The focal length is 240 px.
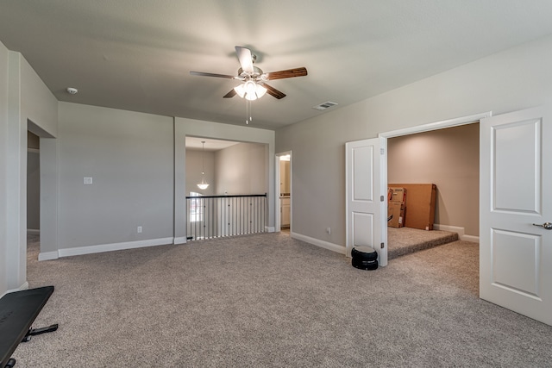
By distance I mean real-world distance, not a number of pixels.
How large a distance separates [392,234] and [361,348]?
381 centimetres

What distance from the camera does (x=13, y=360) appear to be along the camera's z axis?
1.68 metres

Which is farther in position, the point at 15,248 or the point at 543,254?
the point at 15,248

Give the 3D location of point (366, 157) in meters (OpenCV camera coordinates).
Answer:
(1.46, -0.43, 3.94)

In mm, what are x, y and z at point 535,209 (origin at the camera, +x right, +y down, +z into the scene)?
(2426, 242, 2279)

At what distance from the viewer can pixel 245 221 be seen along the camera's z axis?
8016 mm

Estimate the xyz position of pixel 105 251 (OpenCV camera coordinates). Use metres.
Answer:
(-3.19, 1.26, 4.56)

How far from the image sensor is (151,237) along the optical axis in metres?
4.99

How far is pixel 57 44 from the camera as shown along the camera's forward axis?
8.21ft

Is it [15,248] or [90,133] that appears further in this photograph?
[90,133]

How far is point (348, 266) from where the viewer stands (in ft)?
12.3

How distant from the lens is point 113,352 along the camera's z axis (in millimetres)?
1859

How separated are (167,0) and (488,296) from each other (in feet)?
13.6

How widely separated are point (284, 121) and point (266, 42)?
3005mm

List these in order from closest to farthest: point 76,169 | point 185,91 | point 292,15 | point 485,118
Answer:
point 292,15 < point 485,118 < point 185,91 < point 76,169

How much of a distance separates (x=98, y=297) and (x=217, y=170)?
8.26 meters

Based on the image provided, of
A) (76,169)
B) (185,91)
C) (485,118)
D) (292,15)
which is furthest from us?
(76,169)

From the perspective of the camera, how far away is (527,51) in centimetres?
242

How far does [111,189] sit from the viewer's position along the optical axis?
4652 millimetres

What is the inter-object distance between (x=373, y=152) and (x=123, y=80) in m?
3.77

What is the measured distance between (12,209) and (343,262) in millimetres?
4316

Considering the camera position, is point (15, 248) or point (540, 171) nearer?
point (540, 171)

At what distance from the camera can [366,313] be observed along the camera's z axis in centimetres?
240
